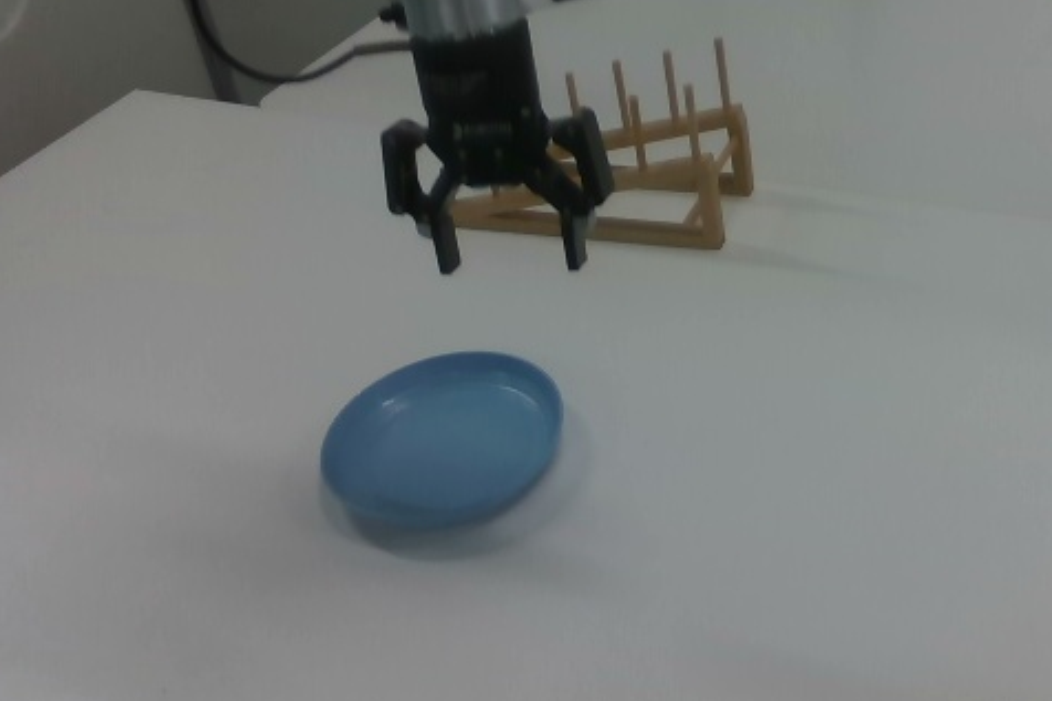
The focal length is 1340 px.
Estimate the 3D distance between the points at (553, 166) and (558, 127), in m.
0.035
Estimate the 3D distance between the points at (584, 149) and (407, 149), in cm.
12.4
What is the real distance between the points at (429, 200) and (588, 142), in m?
0.119
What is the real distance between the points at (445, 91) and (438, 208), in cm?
9.4
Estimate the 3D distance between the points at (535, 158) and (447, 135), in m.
0.060
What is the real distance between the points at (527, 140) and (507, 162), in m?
0.019
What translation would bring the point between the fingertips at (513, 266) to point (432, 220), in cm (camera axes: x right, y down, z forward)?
-5.3, -3.1, -1.1
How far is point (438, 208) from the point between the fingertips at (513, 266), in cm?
6.3
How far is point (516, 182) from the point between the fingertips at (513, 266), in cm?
6.6
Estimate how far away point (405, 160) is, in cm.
88.0
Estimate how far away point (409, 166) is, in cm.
88.7
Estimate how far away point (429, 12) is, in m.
0.797
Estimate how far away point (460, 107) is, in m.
0.822
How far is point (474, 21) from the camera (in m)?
0.799
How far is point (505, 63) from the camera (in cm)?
82.1
